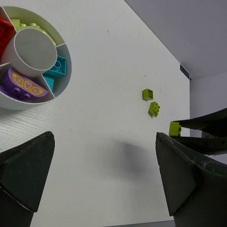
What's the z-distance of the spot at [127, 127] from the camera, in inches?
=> I'd say 22.2 in.
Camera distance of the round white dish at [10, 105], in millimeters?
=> 277 mm, roughly.
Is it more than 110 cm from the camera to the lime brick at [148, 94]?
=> no
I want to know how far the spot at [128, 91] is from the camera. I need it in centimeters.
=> About 59.1 cm.
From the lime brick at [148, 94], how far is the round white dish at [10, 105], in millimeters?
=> Roughly 453 mm.
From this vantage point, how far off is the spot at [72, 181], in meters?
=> It's roughly 0.404 m from the lens.
